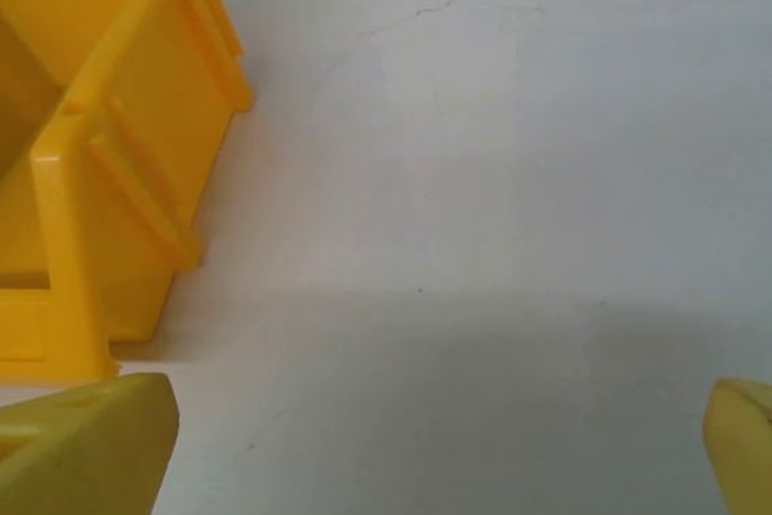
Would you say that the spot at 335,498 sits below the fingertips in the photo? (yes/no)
Yes.
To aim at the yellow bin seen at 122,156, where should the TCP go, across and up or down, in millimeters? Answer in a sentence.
The gripper is lined up with the yellow bin seen at 122,156 once it moves 92 mm to the left and 17 mm up.
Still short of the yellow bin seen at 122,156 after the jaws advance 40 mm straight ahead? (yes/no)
yes
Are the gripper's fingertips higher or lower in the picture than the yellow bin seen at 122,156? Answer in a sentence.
The gripper's fingertips are lower in the picture.
